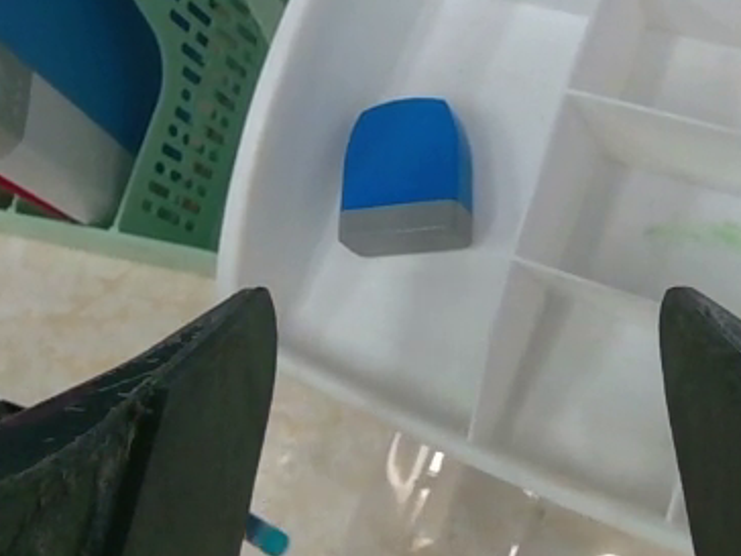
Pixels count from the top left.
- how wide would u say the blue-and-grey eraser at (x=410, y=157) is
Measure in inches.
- 1.8 inches
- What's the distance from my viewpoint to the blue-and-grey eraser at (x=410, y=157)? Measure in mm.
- 304 millimeters
